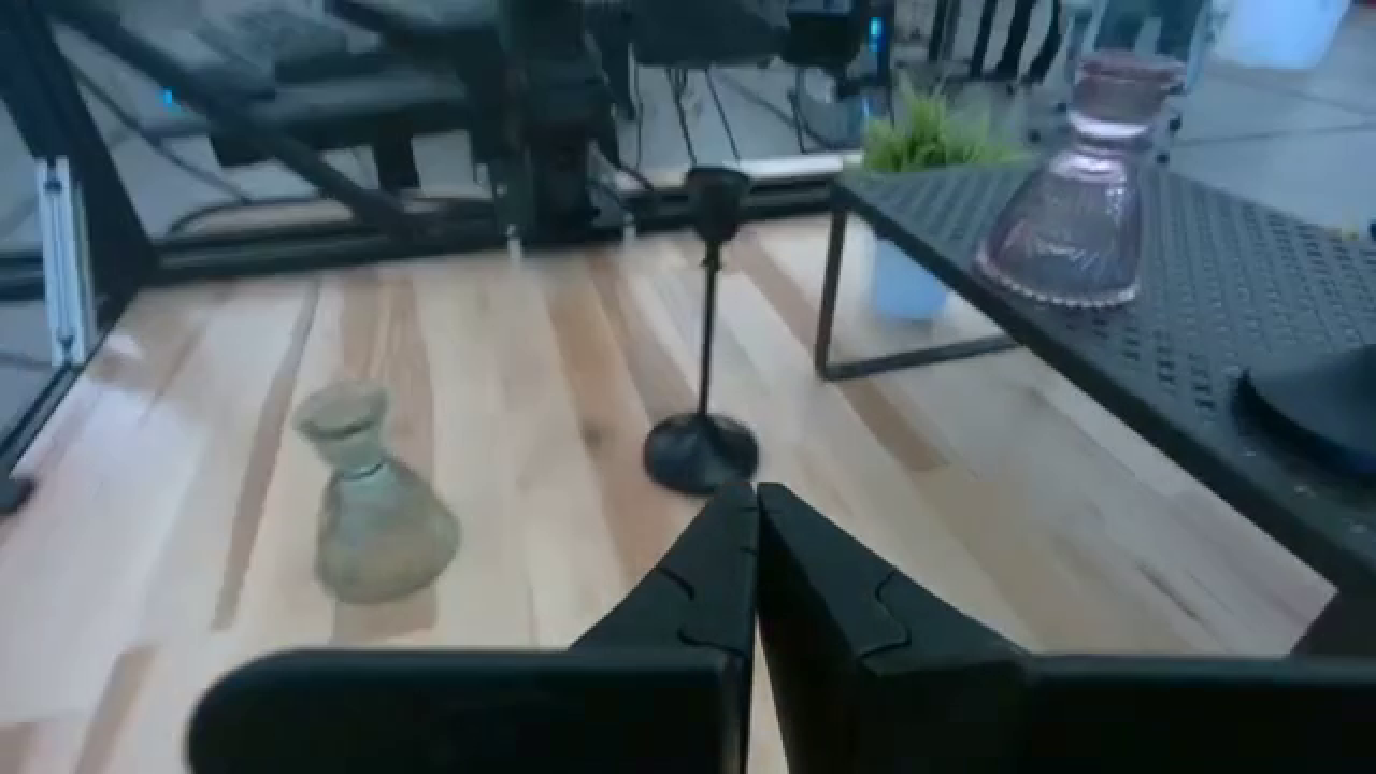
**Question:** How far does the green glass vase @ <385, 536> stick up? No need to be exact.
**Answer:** 4 inches

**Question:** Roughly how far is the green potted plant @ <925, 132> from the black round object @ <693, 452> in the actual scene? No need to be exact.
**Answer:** 11 inches

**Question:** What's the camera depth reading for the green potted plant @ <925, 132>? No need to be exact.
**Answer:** 19 inches

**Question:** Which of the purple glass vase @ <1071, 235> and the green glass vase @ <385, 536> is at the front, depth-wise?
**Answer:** the purple glass vase

